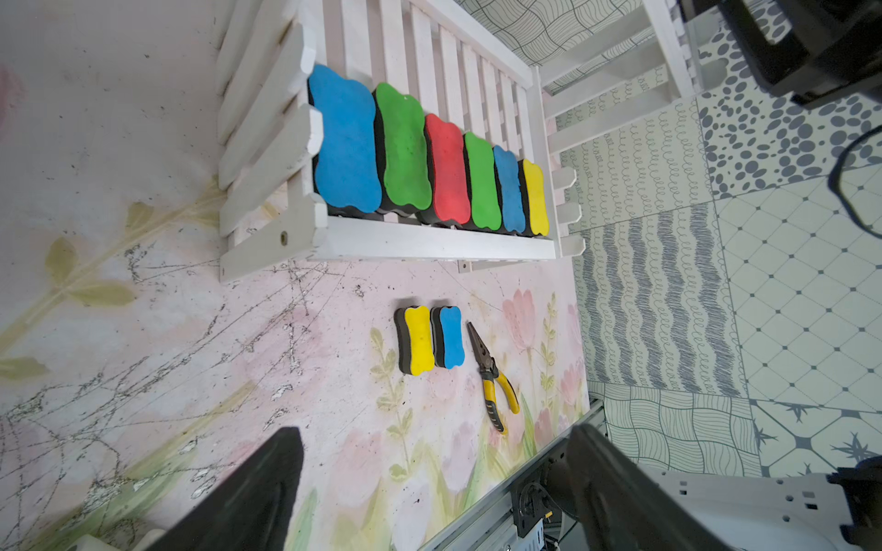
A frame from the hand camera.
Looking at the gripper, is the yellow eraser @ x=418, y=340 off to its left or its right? That's left.
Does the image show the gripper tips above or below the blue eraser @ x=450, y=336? The gripper tips appear below the blue eraser @ x=450, y=336 in the image.
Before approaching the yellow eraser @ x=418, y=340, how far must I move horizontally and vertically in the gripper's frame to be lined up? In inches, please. Shift 0.7 inches left and 5.4 inches down.
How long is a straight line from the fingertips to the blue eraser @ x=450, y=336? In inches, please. Looks like 11.6 inches.
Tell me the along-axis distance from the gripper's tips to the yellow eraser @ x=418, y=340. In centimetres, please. 21.5 centimetres forward.
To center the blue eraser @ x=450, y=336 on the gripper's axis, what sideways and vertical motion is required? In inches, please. Shift 0.8 inches right and 6.2 inches down.
